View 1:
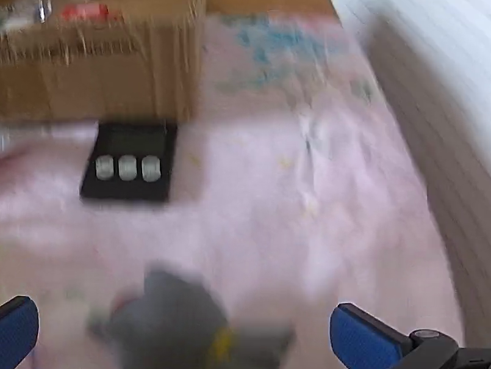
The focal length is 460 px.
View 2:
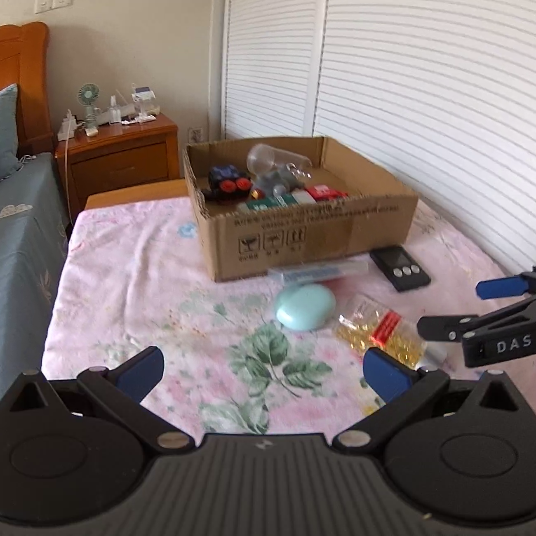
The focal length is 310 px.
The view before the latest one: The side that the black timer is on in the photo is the left.
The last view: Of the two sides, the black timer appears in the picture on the right.
